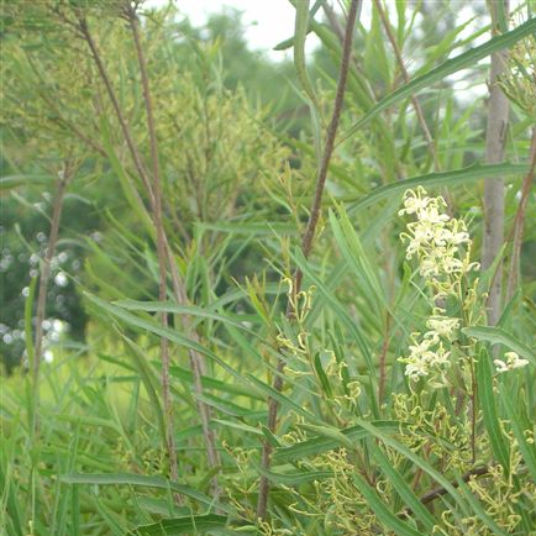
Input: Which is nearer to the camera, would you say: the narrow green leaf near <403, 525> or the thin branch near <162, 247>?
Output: the narrow green leaf
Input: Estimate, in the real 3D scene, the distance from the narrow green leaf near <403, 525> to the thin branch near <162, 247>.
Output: 1.5 feet
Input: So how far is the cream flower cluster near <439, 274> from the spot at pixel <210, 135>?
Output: 2.5 feet
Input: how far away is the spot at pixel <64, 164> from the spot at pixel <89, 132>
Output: 0.5 feet
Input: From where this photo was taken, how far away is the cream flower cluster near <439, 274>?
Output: 3.5 feet
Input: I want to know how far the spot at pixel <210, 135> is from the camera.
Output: 5.9 feet
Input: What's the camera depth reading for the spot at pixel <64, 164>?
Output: 5.9 feet
